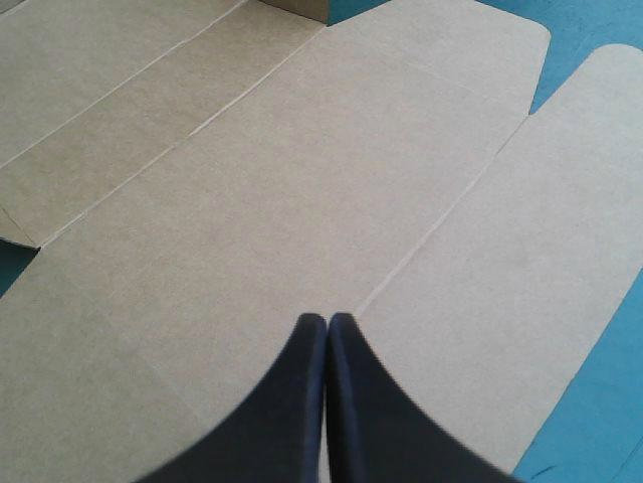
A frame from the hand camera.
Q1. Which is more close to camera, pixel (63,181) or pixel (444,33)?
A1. pixel (63,181)

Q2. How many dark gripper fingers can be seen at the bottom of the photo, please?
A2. Two fingers

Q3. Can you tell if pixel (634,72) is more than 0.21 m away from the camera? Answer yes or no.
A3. yes

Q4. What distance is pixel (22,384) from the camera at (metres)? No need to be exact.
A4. 0.27 m

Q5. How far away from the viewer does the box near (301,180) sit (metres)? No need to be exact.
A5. 0.33 m

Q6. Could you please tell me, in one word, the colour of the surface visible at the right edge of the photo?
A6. Blue

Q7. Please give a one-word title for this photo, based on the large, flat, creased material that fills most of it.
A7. Cardboard

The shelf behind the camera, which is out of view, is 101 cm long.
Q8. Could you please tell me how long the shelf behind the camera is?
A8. 101 cm

